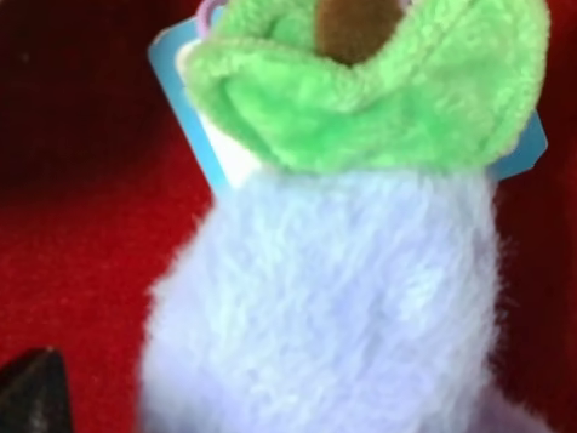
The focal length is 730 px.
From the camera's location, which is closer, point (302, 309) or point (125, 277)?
point (302, 309)

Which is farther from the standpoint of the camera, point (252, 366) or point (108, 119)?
point (108, 119)

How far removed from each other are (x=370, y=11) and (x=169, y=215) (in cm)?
6.9

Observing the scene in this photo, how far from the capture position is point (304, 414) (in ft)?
0.302

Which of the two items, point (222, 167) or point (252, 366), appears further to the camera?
point (222, 167)

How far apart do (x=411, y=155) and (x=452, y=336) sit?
0.024 meters

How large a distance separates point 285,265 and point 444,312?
0.069 ft

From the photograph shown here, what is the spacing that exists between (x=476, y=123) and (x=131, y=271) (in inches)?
3.30

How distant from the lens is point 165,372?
10.7 centimetres

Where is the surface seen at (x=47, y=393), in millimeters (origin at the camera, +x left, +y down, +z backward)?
(35, 26, -108)

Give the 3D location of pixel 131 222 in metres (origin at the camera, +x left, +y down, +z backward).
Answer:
(0.031, 0.001, -0.148)

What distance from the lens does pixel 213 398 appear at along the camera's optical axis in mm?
98

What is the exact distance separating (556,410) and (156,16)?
11.0 centimetres

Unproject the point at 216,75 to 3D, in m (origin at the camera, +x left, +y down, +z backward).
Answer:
(0.009, -0.017, -0.091)

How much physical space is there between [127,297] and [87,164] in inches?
1.13

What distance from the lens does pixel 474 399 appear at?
0.320ft

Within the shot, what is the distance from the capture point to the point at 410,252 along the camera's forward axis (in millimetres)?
90

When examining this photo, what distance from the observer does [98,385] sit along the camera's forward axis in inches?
6.31

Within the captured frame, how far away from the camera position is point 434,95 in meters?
0.091

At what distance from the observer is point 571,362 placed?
0.144m

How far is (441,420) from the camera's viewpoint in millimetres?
94
